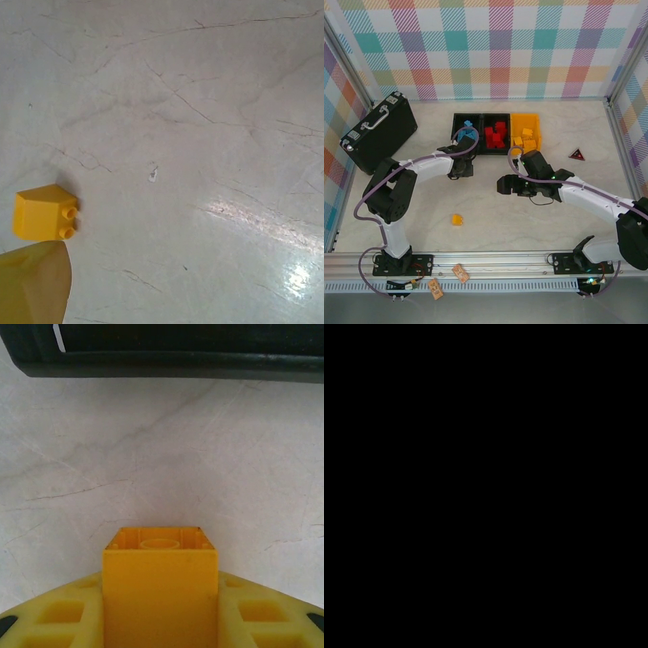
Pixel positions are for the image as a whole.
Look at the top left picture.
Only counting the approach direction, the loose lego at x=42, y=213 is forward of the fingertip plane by 13.5 cm.
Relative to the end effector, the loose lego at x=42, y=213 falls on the left.
